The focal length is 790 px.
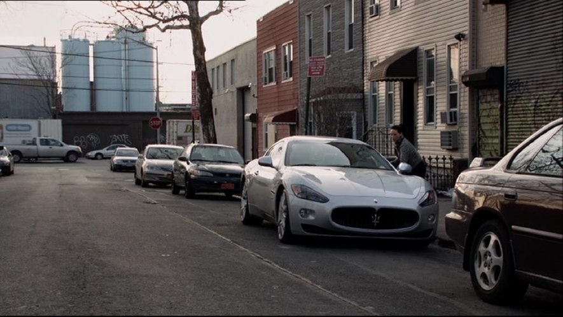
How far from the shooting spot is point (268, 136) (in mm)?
37719

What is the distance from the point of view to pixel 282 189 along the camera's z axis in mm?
11477

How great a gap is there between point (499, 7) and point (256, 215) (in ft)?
27.5

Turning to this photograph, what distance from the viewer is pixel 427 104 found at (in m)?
22.0

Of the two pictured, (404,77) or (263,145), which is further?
(263,145)

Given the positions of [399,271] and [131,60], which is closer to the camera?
[399,271]

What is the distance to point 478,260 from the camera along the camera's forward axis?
7355 millimetres

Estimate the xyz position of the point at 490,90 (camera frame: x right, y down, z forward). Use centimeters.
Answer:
(488, -159, 1853)

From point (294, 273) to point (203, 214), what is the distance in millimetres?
7594

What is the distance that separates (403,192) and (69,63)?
192ft

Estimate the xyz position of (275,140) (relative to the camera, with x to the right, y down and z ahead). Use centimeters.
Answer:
(-29, -84, 3666)

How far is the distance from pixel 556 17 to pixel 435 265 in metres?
8.25

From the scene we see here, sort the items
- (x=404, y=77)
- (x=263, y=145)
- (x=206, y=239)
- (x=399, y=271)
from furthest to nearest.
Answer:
1. (x=263, y=145)
2. (x=404, y=77)
3. (x=206, y=239)
4. (x=399, y=271)

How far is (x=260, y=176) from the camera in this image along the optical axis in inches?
508

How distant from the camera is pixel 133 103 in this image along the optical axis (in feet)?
253

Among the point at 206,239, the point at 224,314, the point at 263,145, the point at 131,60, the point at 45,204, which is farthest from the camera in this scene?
the point at 131,60

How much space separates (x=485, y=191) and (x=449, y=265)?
2.52 m

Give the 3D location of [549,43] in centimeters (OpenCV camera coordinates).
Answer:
(542, -232, 1605)

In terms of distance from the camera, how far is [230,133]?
46.3 metres

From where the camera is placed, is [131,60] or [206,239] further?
[131,60]

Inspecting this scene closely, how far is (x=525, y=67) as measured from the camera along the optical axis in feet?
55.2

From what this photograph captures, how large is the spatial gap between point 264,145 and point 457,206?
30.7 meters

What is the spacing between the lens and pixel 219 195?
75.8ft
